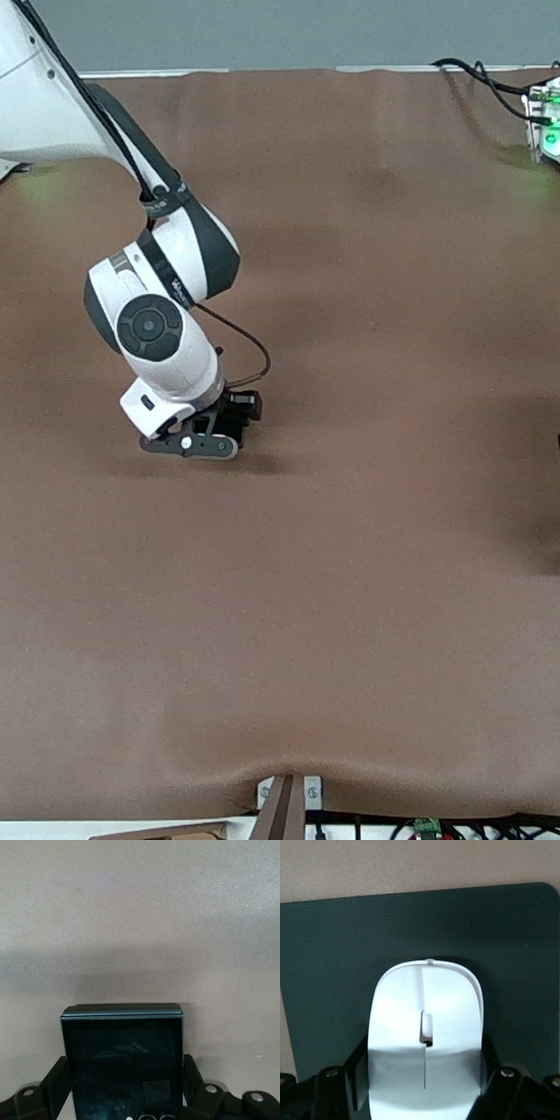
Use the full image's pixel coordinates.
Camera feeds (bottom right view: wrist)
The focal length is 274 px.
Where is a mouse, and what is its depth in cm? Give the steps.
Position in the image: (426, 1039)
Edge pixels: (367, 1039), (481, 1039)
Apparent span = 481 - 367 = 114 px
Physical span ≈ 5.5 cm
Distance = focal length · physical span / apparent span = 274 · 5.5 / 114 = 13.2 cm
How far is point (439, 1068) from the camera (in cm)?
13.2
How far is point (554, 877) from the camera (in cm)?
14.0
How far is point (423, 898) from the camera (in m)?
0.14
